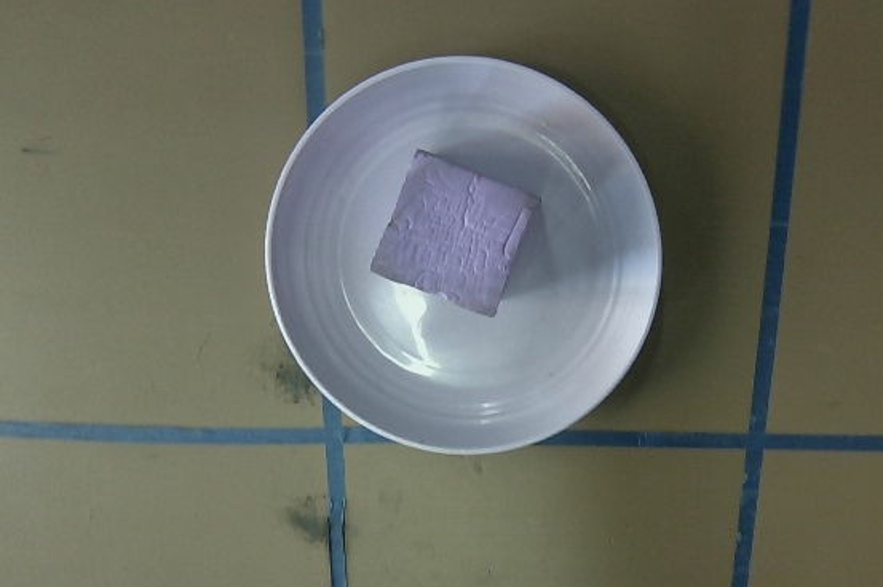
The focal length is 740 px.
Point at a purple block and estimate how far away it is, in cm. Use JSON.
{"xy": [452, 236], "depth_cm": 33.8}
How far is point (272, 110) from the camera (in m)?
0.374
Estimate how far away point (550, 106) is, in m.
0.356
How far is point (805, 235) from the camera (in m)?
0.388
